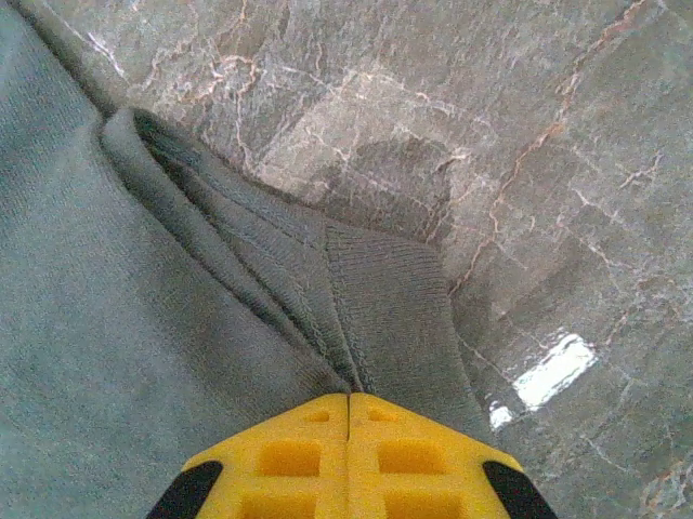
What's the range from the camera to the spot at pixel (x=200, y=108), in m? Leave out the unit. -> 0.10
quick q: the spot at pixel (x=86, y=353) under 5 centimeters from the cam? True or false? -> false
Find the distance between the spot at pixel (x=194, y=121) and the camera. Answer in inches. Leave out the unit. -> 4
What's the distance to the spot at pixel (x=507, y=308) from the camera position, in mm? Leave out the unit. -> 99
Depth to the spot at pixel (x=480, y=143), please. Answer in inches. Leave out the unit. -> 4
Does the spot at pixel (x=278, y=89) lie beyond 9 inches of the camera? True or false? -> false
